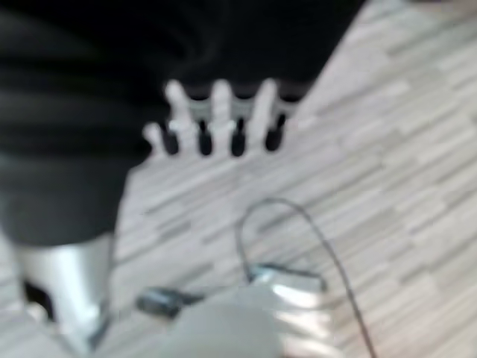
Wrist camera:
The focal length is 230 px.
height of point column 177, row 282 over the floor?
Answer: It's 0 cm up.
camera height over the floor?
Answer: It's 64 cm up.
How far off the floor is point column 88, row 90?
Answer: It's 58 cm up.
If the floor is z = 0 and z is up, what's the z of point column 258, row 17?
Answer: Its height is 55 cm.
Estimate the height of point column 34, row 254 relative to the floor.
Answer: Its height is 50 cm.
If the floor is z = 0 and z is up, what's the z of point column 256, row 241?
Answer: It's 0 cm up.
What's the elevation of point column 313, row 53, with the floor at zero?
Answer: It's 56 cm up.
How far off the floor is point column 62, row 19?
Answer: Its height is 59 cm.
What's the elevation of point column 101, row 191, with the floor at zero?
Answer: It's 51 cm up.
